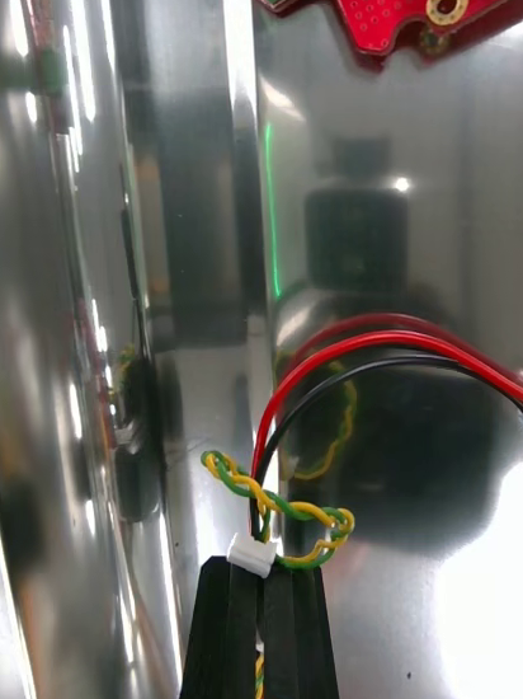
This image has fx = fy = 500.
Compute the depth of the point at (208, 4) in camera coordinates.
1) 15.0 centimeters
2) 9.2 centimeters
2) 9.2 centimeters
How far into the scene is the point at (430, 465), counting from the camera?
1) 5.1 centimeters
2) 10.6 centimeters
2) 10.6 centimeters
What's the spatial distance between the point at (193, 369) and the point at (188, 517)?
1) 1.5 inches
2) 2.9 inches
1) 1.5 inches
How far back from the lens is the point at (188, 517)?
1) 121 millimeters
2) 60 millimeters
1) 121 millimeters
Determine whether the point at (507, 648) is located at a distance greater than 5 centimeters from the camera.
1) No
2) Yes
2) Yes
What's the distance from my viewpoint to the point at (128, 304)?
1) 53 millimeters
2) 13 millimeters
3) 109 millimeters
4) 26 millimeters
3) 109 millimeters
